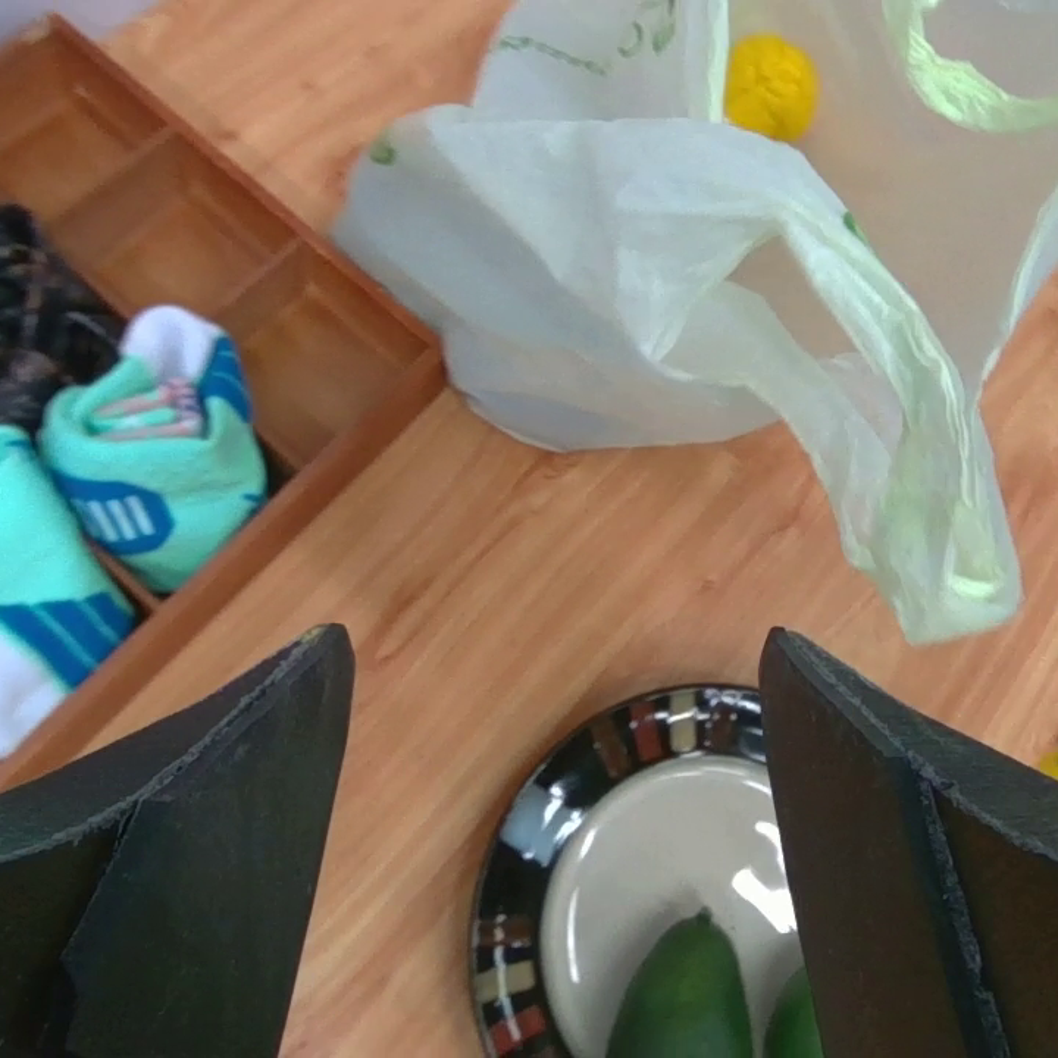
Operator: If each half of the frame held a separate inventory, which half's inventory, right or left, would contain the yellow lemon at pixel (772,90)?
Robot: Right.
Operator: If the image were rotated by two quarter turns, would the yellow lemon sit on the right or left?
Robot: Left.
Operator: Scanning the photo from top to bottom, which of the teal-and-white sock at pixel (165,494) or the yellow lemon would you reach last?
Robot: The teal-and-white sock.
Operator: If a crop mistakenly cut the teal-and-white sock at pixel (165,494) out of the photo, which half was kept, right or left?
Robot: Right.
